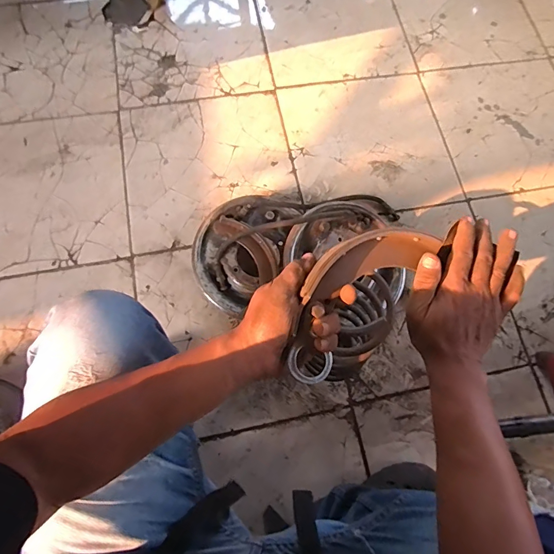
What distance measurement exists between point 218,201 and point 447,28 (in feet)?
2.839

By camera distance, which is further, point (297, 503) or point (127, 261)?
point (127, 261)

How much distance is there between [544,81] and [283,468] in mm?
1237

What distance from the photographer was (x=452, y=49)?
111.5 cm

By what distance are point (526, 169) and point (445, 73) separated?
0.353 m

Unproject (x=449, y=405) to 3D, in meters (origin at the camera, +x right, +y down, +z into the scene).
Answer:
(0.165, 0.123, 0.371)

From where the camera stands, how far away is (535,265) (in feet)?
3.014

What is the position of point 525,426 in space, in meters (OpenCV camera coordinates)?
(0.369, 0.221, 0.573)

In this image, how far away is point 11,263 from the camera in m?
0.855

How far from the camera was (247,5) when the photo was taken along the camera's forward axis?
1124 millimetres

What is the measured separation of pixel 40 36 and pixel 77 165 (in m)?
0.441

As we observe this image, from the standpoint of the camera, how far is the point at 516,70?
3.615 ft

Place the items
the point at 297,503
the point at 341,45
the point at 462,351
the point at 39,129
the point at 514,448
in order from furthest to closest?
the point at 341,45 → the point at 39,129 → the point at 514,448 → the point at 297,503 → the point at 462,351

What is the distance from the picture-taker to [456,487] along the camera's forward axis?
34.6cm

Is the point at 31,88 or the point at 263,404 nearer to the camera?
the point at 263,404

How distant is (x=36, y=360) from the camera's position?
15.79 inches

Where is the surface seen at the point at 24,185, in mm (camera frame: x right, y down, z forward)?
(-588, -214, 920)

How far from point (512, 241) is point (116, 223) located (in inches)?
31.35

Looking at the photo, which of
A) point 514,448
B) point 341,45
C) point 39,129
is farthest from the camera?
point 341,45

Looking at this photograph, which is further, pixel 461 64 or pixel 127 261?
pixel 461 64

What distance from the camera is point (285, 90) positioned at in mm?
1046

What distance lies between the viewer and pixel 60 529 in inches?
14.33

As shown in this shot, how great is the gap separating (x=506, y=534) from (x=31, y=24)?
4.839 feet
